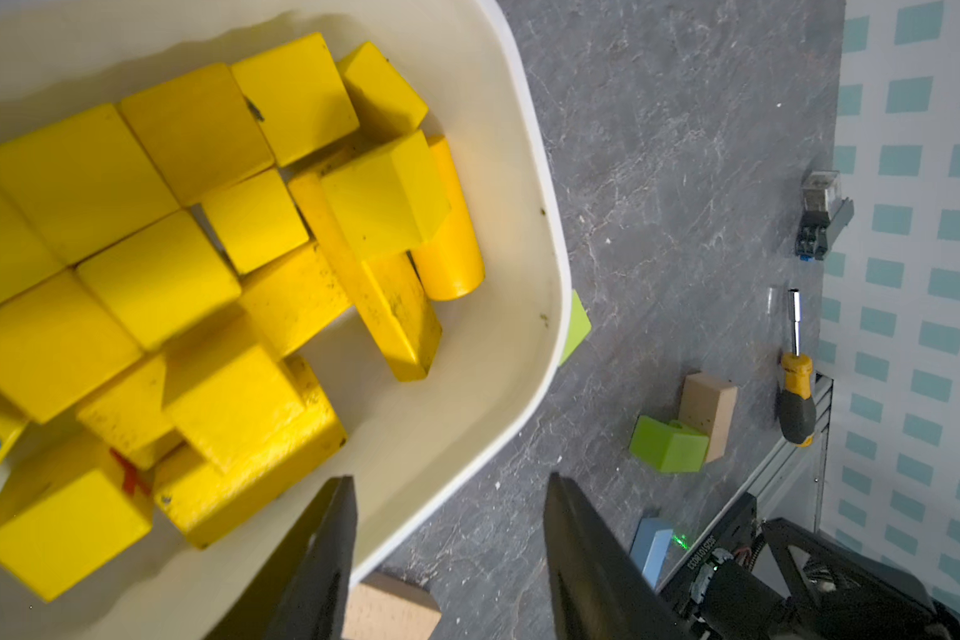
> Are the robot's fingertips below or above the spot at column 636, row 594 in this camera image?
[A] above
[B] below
[A] above
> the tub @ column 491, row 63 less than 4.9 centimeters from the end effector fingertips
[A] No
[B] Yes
[A] No
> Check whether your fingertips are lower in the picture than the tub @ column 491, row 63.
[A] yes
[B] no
[A] yes
